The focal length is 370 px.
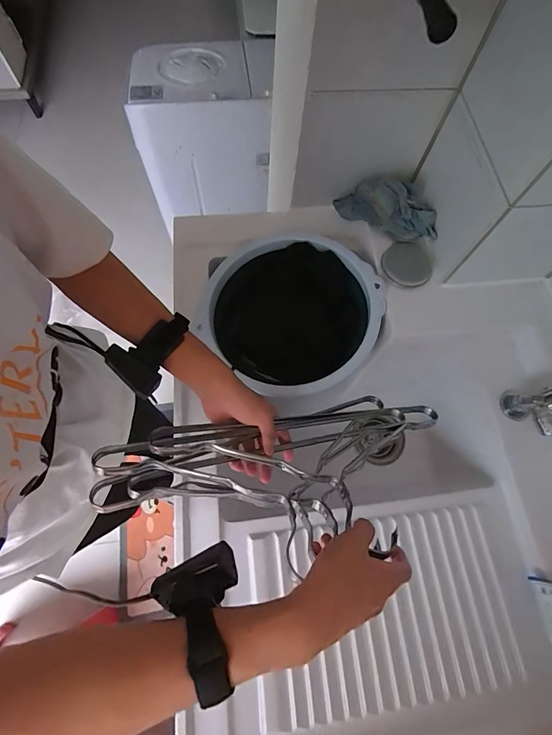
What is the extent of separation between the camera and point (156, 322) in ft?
1.450

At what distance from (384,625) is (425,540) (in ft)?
0.392

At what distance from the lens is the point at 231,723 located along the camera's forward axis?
470 millimetres

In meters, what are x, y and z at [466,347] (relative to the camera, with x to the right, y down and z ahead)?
(0.319, -0.038, 0.624)

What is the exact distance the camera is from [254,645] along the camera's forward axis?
28.6 cm

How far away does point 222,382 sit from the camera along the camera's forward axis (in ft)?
1.504

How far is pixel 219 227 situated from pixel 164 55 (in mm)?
621

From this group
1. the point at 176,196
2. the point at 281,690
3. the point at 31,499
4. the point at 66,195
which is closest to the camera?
the point at 66,195

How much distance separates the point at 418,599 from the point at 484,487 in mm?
189

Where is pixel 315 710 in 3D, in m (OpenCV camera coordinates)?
(0.048, 0.408, 0.484)

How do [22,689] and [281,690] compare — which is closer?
[22,689]

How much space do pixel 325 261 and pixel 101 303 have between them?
14.60 inches

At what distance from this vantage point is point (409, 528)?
552 millimetres

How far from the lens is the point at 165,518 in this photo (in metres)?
1.338

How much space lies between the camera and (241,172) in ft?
3.154

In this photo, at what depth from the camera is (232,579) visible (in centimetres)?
34.1

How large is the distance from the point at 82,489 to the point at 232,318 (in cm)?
33.8

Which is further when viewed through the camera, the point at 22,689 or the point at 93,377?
the point at 93,377

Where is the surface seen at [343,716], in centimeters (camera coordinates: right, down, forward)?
(8.1, 41.4, 48.3)

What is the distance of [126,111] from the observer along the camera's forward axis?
81.3cm

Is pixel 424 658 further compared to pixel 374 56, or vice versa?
pixel 374 56

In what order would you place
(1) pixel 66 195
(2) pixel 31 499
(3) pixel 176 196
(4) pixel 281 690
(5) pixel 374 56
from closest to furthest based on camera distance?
1. (1) pixel 66 195
2. (2) pixel 31 499
3. (4) pixel 281 690
4. (5) pixel 374 56
5. (3) pixel 176 196

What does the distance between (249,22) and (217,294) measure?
1812 mm
